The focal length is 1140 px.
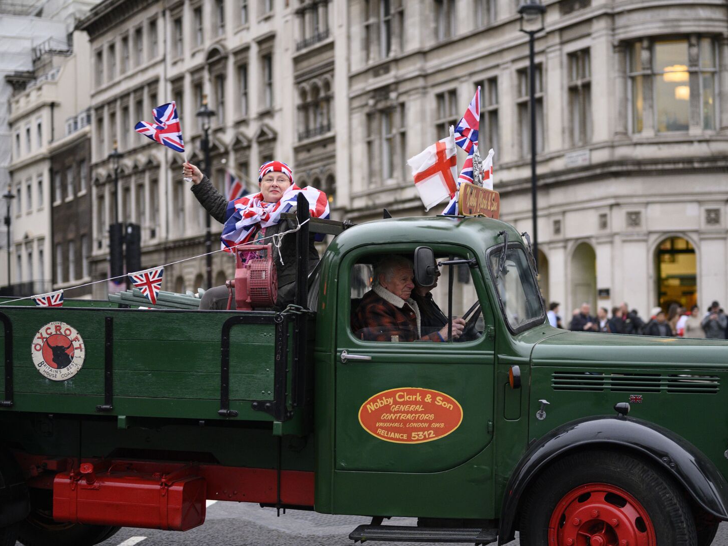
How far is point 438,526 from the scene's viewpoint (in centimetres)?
651

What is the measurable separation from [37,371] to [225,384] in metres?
1.19

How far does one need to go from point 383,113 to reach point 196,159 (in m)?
15.5

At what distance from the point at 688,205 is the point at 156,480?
2453cm

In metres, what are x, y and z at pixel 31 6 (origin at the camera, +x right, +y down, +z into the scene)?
(-20.16, -16.14, 69.20)

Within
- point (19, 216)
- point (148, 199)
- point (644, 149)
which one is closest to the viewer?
point (644, 149)

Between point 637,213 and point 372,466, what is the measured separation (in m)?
24.4

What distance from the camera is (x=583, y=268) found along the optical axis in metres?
31.7

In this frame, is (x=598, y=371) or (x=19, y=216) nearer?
(x=598, y=371)

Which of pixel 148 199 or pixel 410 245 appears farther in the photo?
pixel 148 199

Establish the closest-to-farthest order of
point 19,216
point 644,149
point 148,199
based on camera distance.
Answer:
point 644,149 → point 148,199 → point 19,216

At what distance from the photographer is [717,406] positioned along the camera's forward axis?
6232mm

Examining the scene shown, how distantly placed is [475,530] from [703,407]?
55.7 inches

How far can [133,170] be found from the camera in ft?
192

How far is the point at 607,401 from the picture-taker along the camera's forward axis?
20.7 feet

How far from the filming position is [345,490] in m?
6.53

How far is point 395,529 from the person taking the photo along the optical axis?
6.26 m

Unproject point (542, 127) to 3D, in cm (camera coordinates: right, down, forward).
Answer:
(512, -417, 3276)

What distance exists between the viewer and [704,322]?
2394 centimetres

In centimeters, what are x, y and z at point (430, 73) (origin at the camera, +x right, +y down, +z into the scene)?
(214, -639, 3663)

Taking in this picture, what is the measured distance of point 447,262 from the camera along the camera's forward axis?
646cm

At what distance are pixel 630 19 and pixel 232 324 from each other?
82.6ft

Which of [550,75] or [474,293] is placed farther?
[550,75]
